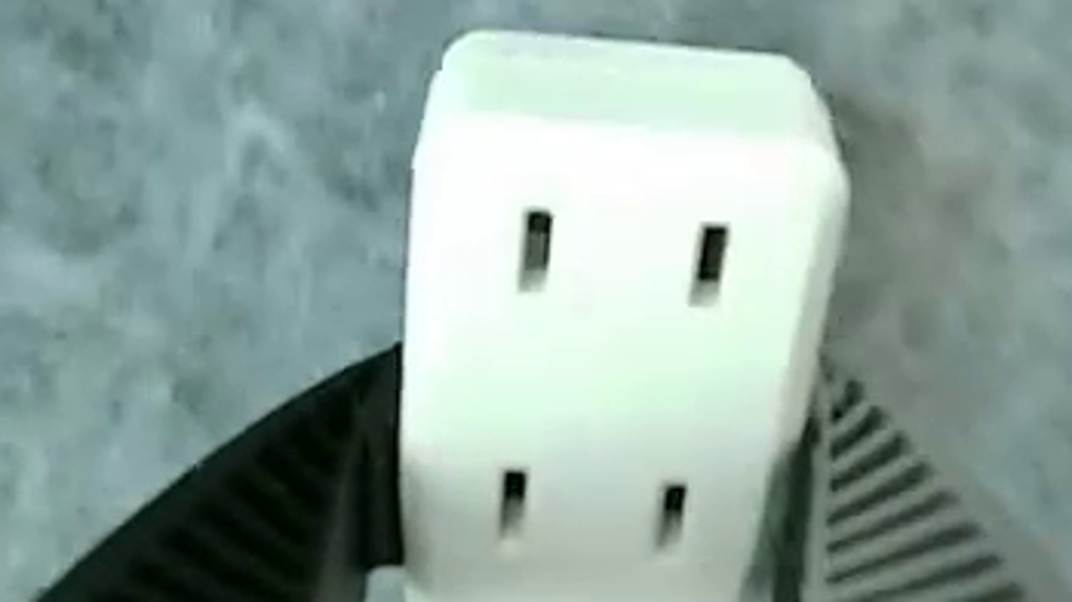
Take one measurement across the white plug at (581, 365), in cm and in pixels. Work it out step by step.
Physical size ≈ 3.2 cm
Edge pixels: (403, 349), (809, 386)
Size in the image = sqrt((809 - 403)^2 + (386 - 349)^2) = 408 px
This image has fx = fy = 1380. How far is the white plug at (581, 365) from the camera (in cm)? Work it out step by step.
Distance = focal length * physical size / size in the image = 1380 * 3.2 / 408 = 10.8 cm
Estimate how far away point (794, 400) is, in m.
0.107
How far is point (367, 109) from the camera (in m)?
0.116
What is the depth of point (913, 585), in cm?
9.5
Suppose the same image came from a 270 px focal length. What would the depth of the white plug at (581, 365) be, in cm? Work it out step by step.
Distance = focal length * physical size / size in the image = 270 * 3.2 / 408 = 2.1 cm
